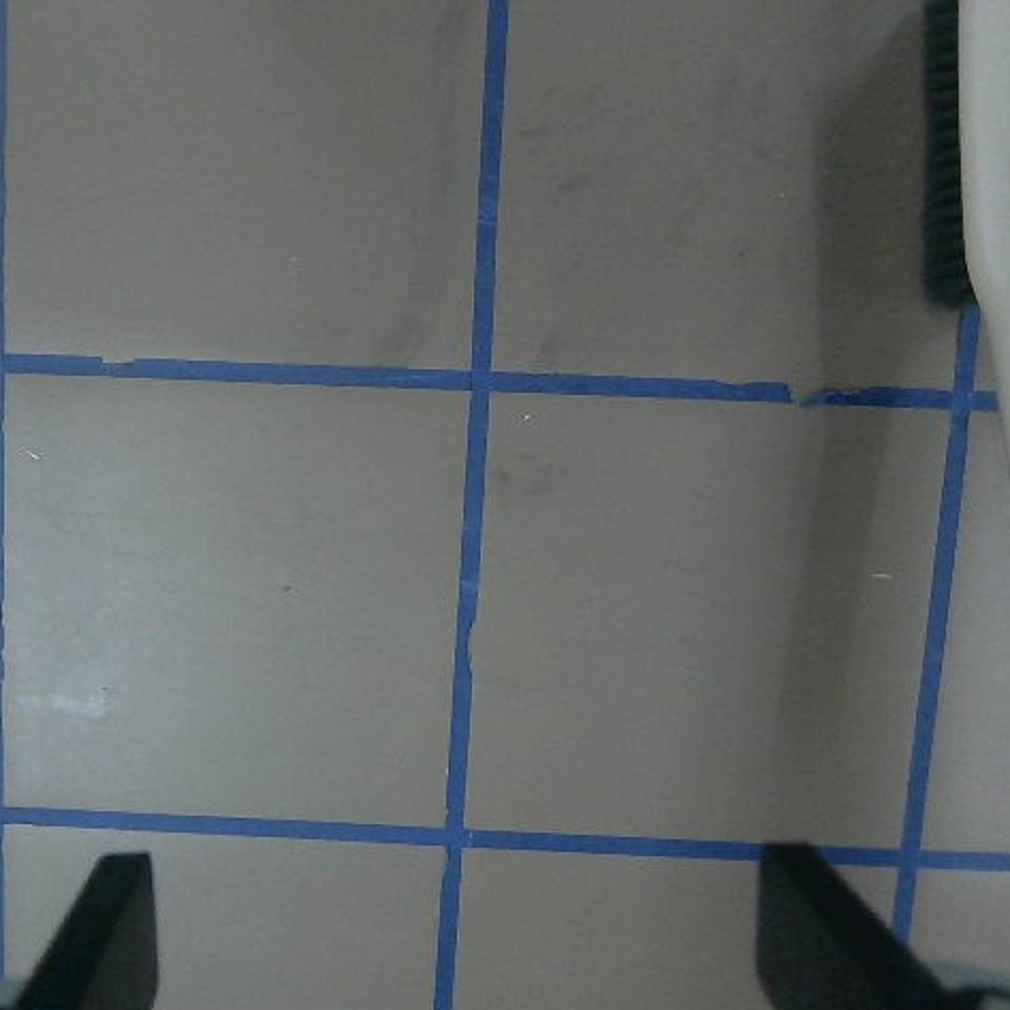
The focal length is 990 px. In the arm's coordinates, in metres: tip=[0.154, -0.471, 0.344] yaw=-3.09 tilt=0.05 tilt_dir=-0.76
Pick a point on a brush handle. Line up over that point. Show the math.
Brush handle: pixel (1006, 37)
Spot straight below the gripper: (428, 587)
Error right in the image: about 0.248 m
Error up in the image: about 0.242 m
Image right, in the arm's axes = (cos(yaw), sin(yaw)) = (cos(-3.09), sin(-3.09)) = (-0.999, -0.052)
Image up, in the arm's axes = (-sin(yaw), cos(yaw)) = (0.052, -0.999)
Move = error right * image right + error up * image up = 0.248 * (-0.999, -0.052) + 0.242 * (0.052, -0.999) = (-0.235, -0.255) m
New position = tip + move = (0.154, -0.471) + (-0.235, -0.255) = (-0.081, -0.726) m
Length of the move = sqrt((-0.235)^2 + (-0.255)^2) = 0.347 m
Lined up before moving (within 0.02 m)? 0.347 >= 0.02, so no
